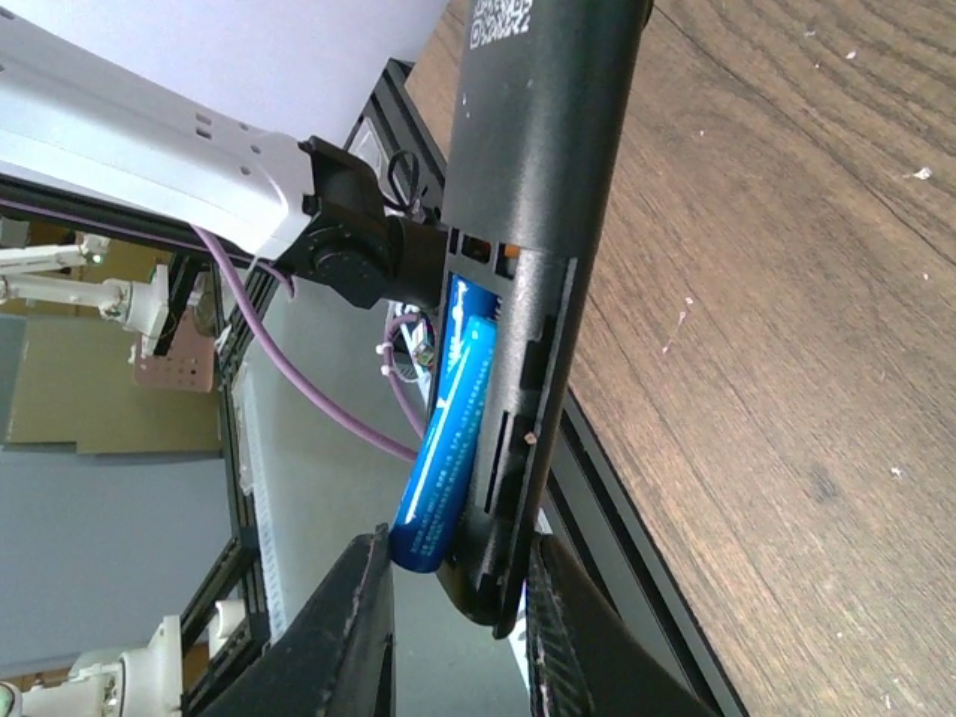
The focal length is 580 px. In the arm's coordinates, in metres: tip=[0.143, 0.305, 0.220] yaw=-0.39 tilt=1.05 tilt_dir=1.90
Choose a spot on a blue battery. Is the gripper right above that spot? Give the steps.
Blue battery: pixel (433, 501)
Going straight down, the gripper lands at: (484, 568)
Gap right in the image ≈ 0.000 m
Gap up in the image ≈ 0.011 m
Image right, in the arm's axes = (cos(yaw), sin(yaw)) = (cos(-0.39), sin(-0.39)) = (0.925, -0.380)
Image up, in the arm's axes = (-sin(yaw), cos(yaw)) = (0.380, 0.925)
Move = gap right * image right + gap up * image up = 0.000 * (0.925, -0.380) + 0.011 * (0.380, 0.925) = (0.004, 0.010) m
New position = tip + move = (0.143, 0.305) + (0.004, 0.010) = (0.147, 0.315) m
Distance to move = sqrt(0.004^2 + 0.010^2) = 0.011 m
Lined up (within 0.02 m)? 0.011 < 0.02, so yes
